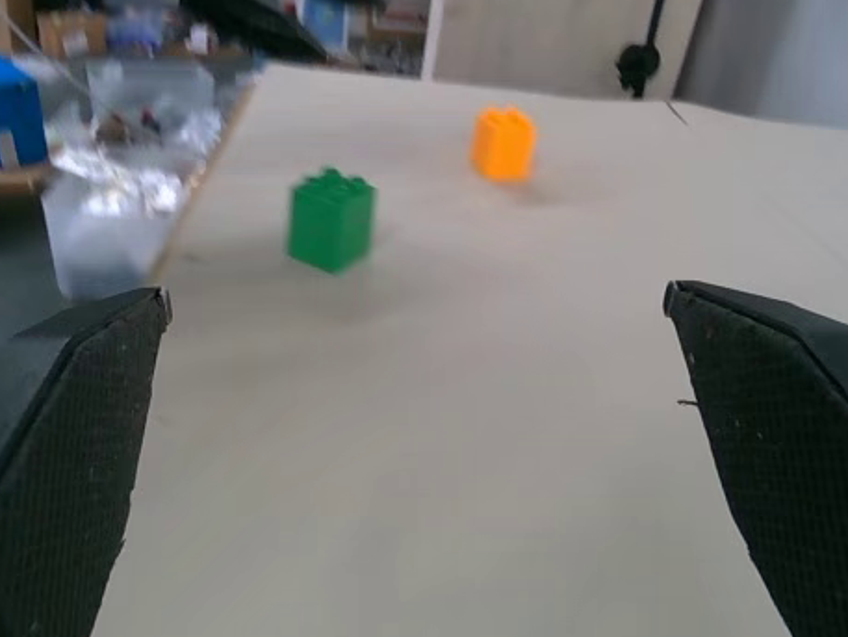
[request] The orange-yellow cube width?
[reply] 4.0cm
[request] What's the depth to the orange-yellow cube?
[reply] 48.4cm
